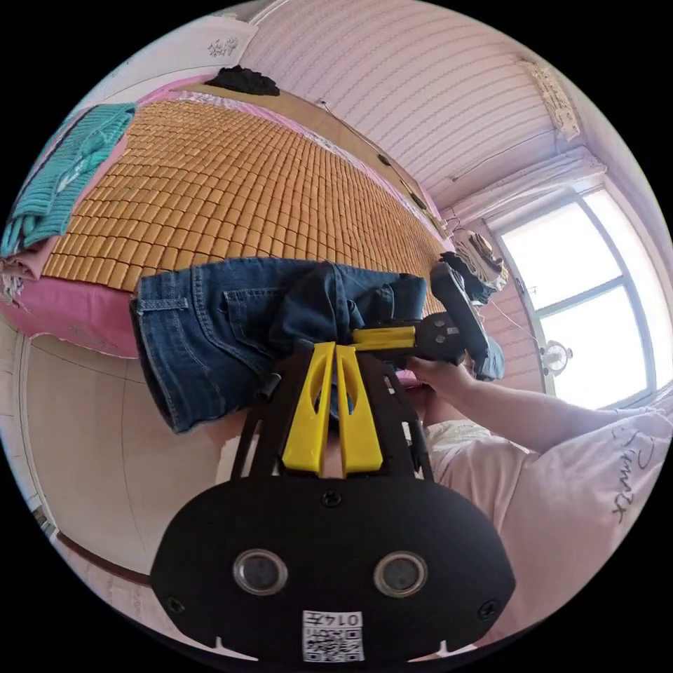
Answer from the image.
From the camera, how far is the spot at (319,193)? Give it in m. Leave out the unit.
0.548
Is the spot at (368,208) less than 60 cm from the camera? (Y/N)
N.
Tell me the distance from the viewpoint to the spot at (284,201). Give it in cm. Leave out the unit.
43.7
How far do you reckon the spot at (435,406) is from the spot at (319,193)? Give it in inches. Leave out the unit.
35.3
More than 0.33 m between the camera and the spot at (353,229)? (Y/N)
Y.
